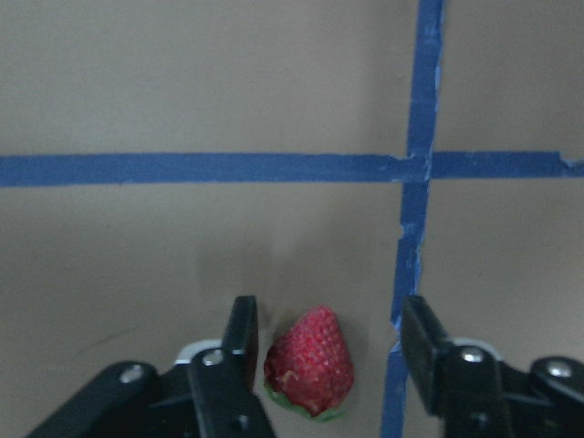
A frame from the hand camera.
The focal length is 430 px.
**How far away from the viewer does the red strawberry at (x=307, y=365) sit? Roughly is fine. Spell it out.**
Fourteen centimetres.

**how wide would u say the red strawberry at (x=307, y=365) is
Roughly is fine. Spell it out.**
Three centimetres.

